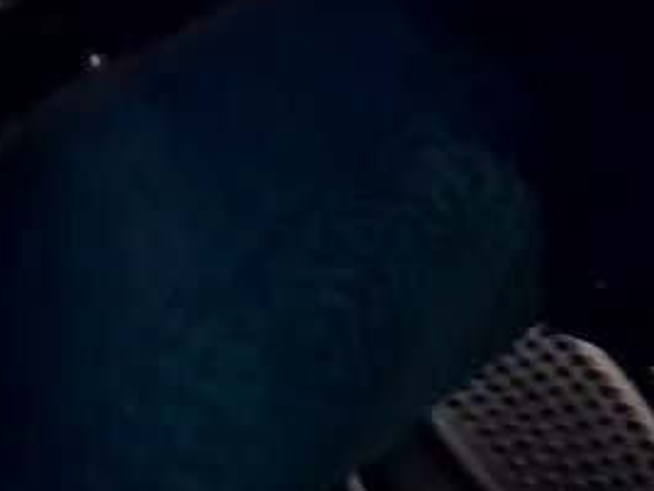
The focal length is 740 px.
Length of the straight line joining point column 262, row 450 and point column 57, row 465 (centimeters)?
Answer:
1.8 cm
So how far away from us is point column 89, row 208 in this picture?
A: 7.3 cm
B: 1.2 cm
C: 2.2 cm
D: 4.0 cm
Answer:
A: 7.3 cm
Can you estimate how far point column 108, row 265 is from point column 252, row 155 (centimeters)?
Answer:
1.7 cm
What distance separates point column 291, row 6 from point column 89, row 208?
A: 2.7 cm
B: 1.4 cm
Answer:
A: 2.7 cm
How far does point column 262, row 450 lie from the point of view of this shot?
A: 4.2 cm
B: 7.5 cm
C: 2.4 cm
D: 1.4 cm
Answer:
B: 7.5 cm
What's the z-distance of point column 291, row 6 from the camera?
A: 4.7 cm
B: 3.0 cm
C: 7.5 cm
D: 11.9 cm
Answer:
C: 7.5 cm
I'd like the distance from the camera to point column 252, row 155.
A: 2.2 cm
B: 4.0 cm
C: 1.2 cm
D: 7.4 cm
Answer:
D: 7.4 cm
